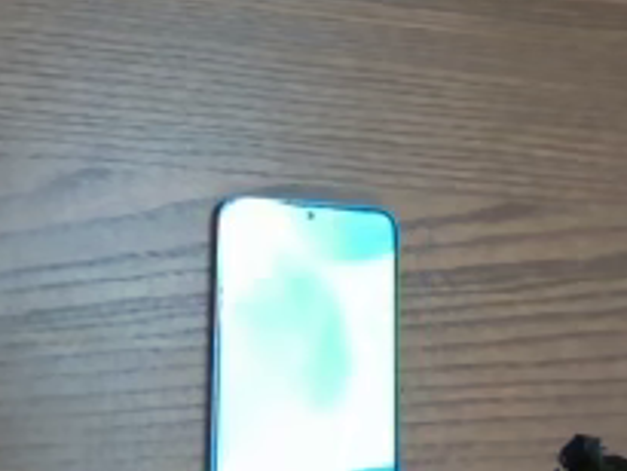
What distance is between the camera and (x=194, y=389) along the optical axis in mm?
391

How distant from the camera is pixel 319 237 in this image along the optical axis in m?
0.407

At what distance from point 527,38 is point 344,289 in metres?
0.147

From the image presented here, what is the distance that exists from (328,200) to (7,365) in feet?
0.480

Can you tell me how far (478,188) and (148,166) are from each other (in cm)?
14.4

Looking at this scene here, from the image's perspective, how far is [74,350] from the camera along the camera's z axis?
1.229 feet

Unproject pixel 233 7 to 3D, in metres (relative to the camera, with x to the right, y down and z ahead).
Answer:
(-0.033, -0.095, 0.414)

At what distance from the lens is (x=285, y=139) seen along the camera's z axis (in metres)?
0.416

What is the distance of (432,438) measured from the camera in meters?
0.426

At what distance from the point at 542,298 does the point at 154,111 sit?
18.2cm

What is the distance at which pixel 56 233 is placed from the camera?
0.376 metres

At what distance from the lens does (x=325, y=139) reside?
1.387 ft

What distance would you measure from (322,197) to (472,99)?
0.083 metres

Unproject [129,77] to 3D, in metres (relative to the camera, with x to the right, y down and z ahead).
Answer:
(-0.074, -0.063, 0.393)

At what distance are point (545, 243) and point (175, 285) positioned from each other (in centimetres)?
16.4

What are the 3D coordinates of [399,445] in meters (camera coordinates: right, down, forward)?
(0.030, 0.080, 0.411)

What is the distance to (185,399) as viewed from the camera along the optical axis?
38.9cm

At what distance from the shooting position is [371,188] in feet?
1.404
